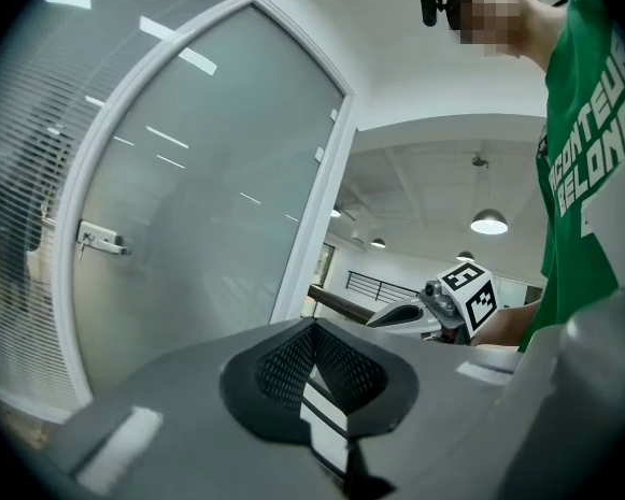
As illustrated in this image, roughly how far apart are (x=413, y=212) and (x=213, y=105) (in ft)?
16.990

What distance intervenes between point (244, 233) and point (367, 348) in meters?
0.673

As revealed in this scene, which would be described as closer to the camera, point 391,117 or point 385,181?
point 391,117

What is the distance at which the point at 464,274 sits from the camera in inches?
7.50

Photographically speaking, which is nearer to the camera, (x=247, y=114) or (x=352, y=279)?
(x=247, y=114)

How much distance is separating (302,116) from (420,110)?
0.762 meters

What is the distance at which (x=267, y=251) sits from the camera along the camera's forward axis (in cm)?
74.5

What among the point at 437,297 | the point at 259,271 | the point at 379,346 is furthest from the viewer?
the point at 259,271

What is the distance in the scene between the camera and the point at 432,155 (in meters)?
2.169

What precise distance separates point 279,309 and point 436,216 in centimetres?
512.3

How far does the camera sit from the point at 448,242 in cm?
450.7

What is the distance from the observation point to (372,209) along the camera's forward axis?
498.9 centimetres

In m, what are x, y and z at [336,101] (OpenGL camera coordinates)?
(0.151, 0.977, -0.824)

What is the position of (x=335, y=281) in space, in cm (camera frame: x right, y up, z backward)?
(102.6, -143.3, -733.2)

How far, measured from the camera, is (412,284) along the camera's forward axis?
17.649 ft

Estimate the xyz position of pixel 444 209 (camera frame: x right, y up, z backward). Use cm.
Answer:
(351.2, 104.5, -350.2)

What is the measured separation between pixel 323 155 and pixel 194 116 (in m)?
0.665

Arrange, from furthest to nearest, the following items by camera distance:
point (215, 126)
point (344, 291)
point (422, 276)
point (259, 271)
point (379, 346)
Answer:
point (344, 291), point (422, 276), point (259, 271), point (215, 126), point (379, 346)

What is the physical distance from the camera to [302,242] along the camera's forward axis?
84.2cm

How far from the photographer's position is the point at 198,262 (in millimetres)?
547

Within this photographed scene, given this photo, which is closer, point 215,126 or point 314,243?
point 215,126

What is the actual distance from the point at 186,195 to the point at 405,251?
616.4 centimetres

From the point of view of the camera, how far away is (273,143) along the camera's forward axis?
25.25 inches
